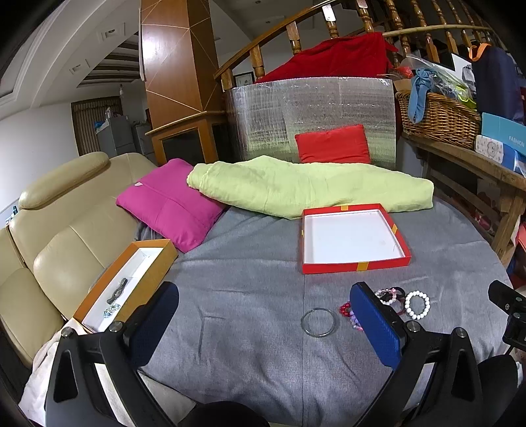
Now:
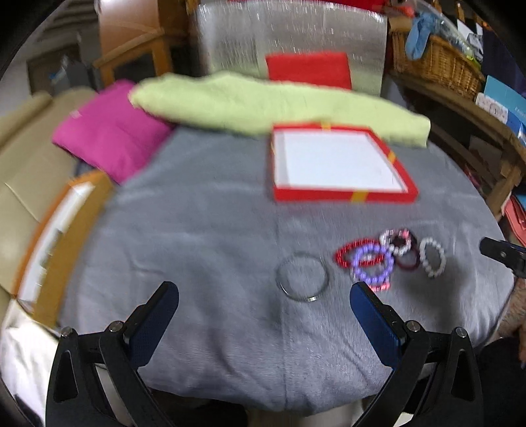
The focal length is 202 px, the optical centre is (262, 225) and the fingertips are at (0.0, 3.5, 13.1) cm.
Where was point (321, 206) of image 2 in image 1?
[335, 276]
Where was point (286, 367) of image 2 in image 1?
[303, 377]
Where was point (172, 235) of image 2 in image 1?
[230, 294]
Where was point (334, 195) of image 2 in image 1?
[344, 268]
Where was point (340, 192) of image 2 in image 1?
[349, 265]
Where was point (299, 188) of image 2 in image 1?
[319, 264]
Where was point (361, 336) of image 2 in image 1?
[356, 360]
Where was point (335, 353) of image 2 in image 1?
[337, 370]
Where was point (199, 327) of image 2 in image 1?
[249, 352]
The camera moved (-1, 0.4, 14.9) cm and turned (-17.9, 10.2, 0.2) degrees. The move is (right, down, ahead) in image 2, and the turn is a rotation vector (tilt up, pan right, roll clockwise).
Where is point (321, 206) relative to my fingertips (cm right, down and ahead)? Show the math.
In image 1: (335, 276)
Lens distortion: too large to triangulate
Depth ≈ 30.6 cm
Right of the camera ≈ 9.2 cm
Down from the camera ≈ -3.0 cm
Offset = (right, down, depth) - fingertips = (9.2, -3.0, 30.6) - (0.0, 3.5, 13.1) = (9.2, -6.5, 17.5) cm
Between the fingers? no
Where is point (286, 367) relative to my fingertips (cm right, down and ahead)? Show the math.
In image 1: (303, 377)
Lens distortion: too large to triangulate
Depth ≈ 17.4 cm
Right of the camera ≈ 2.5 cm
Down from the camera ≈ 14.9 cm
Offset = (right, down, depth) - fingertips = (2.5, 14.9, 17.4) - (0.0, 3.5, 13.1) = (2.5, 11.4, 4.3) cm
Between the fingers? no
